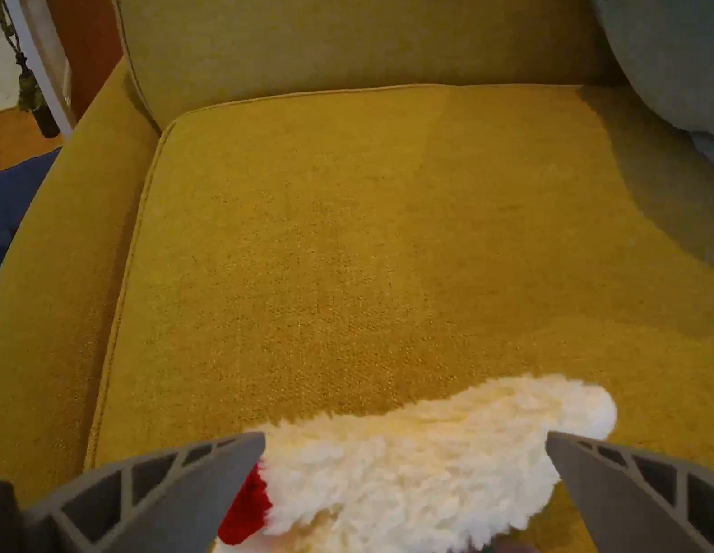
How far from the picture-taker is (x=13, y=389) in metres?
0.271

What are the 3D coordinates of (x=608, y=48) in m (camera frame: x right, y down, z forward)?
(0.268, -0.253, 0.438)

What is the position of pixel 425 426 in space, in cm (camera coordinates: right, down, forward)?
(2.3, 5.2, 14.7)

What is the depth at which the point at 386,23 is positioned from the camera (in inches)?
17.04

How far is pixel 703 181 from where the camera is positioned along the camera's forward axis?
12.62 inches

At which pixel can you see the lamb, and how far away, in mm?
(390, 502), 134 mm

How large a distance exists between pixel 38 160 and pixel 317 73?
1.491 metres

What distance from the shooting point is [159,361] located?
0.255 metres

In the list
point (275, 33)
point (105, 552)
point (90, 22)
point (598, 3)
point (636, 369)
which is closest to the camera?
point (105, 552)

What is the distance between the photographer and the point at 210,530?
8.8cm

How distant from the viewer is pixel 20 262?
0.358m

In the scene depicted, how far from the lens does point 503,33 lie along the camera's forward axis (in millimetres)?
435

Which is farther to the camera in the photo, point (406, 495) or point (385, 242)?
point (385, 242)

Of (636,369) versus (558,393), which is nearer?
(558,393)

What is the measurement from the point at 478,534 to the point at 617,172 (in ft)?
0.975

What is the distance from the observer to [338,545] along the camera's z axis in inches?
5.12

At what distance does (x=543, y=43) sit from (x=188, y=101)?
1.248 feet

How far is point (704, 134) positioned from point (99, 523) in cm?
45.5
